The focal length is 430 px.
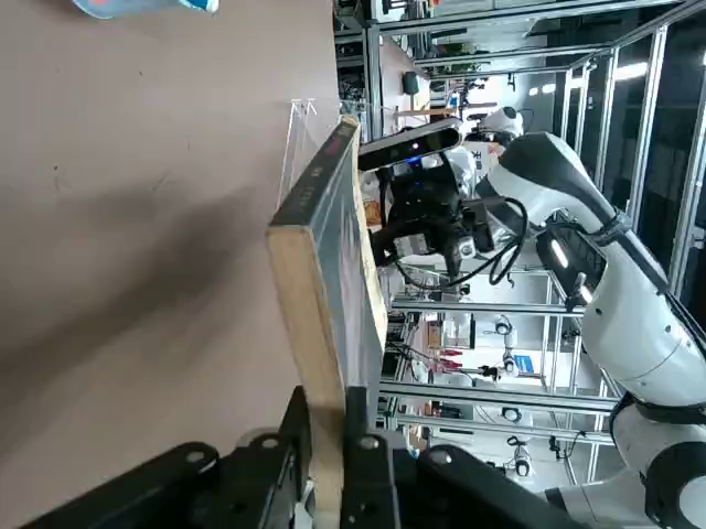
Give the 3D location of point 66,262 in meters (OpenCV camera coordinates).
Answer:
(-0.249, -0.007, 0.367)

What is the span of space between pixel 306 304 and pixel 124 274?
390 mm

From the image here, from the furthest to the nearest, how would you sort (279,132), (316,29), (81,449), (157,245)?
(316,29) → (279,132) → (157,245) → (81,449)

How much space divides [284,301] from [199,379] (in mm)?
505

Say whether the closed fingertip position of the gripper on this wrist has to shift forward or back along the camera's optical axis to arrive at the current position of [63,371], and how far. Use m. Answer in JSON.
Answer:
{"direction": "forward", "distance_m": 0.211}

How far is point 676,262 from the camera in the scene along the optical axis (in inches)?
66.81

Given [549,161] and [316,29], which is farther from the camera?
[316,29]

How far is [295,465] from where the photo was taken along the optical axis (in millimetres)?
118

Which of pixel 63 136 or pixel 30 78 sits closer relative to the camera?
pixel 30 78

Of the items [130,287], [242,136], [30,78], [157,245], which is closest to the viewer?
[30,78]

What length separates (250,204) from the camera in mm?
683

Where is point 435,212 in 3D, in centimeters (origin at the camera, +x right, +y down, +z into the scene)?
(8.9, -6.5, 47.5)

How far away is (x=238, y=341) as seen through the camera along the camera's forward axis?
0.66m

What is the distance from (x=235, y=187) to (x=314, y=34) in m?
0.50

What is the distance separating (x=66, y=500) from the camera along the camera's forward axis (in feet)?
1.23

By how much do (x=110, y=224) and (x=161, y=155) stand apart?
0.11m

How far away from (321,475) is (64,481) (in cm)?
35.7

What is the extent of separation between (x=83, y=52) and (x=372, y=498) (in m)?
0.45

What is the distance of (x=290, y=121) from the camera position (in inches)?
32.39

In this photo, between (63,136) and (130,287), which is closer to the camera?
(63,136)

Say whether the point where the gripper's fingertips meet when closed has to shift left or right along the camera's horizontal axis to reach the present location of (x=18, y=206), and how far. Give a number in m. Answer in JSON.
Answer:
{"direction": "left", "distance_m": 0.250}

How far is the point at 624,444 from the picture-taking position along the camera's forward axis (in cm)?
56.0

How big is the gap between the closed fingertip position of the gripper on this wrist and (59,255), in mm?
324

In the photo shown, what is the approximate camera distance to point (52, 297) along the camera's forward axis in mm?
356

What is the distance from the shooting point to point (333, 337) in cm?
11.7

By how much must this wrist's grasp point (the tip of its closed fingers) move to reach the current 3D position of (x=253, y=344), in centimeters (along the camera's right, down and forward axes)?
(-15.9, 7.1, 54.8)

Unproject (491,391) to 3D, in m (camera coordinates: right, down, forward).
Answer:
(0.422, 0.375, 1.318)
